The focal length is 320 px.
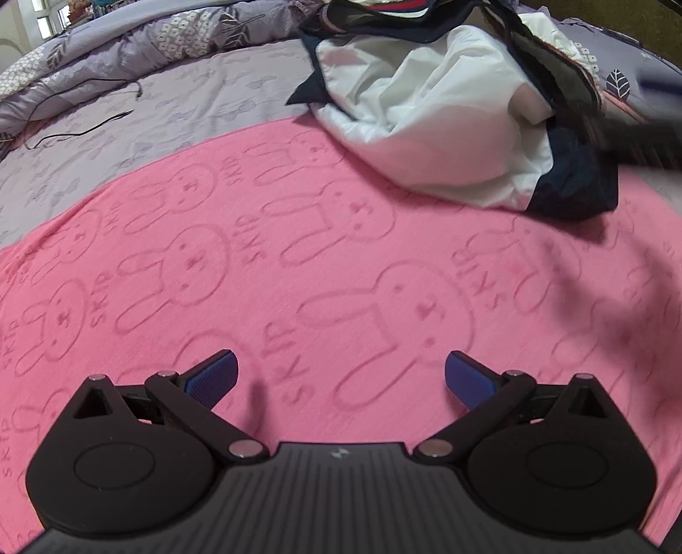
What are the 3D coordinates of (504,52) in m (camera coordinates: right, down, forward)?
(0.119, -0.165, 0.173)

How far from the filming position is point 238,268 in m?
0.22

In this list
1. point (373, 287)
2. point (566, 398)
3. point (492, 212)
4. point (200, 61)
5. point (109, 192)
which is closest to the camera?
point (566, 398)

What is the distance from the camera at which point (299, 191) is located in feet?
0.87

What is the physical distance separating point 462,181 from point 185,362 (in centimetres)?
22.8

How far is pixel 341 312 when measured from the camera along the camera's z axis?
7.64 inches

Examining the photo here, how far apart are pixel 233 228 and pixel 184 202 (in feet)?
0.23

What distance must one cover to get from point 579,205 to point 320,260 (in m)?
0.21

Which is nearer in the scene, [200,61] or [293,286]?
[293,286]

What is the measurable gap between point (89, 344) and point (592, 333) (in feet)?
1.19

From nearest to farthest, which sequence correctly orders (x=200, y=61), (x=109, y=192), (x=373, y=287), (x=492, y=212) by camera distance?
(x=373, y=287), (x=492, y=212), (x=109, y=192), (x=200, y=61)

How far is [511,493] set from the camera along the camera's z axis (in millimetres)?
42

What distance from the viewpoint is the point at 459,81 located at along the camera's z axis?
0.554 feet

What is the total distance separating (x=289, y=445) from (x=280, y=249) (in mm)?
174

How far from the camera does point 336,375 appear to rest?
6.78 inches

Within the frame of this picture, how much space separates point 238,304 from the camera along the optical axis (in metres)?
0.20

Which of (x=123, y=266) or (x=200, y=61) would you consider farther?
(x=200, y=61)

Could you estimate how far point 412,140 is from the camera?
19.6 cm

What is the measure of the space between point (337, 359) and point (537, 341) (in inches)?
5.07

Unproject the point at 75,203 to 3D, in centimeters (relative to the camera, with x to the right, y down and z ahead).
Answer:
(-31.7, -8.8, 28.4)

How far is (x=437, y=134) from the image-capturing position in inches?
7.45

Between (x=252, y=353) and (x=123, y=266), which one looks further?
(x=123, y=266)

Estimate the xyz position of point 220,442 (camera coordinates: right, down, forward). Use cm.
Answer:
(-2.7, 3.7, 6.2)
